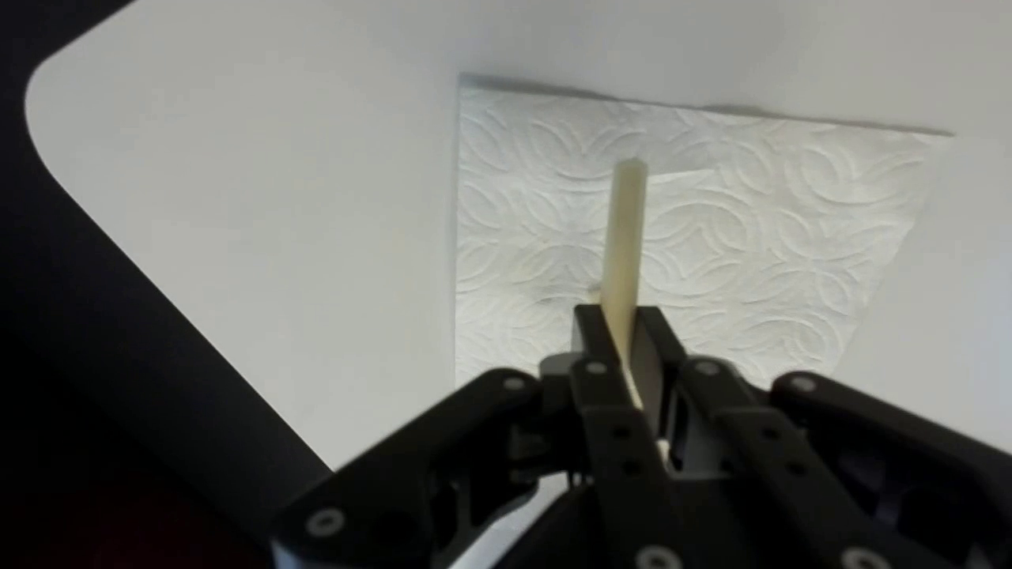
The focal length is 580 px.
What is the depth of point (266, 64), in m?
0.218
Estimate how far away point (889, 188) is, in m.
0.221
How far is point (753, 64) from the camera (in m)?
0.201
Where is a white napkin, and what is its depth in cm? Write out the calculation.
Pixel: (785, 198)
Endpoints: (458, 236), (899, 245)
Span in the image = √((899 − 458)² + (245 − 236)²) = 441 px
True span ≈ 18.0 cm
Distance from the camera = focal length × true span / span in the image = 580 × 18.0 / 441 = 23.7 cm
